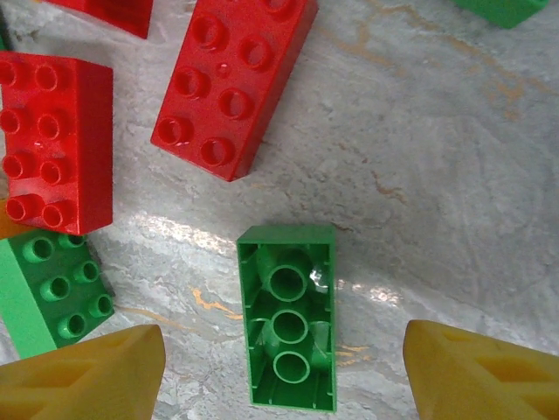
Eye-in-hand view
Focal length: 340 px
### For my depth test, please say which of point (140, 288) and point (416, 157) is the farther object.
Point (140, 288)

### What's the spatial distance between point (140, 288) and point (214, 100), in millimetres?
92 mm

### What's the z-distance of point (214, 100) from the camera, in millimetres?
108 mm

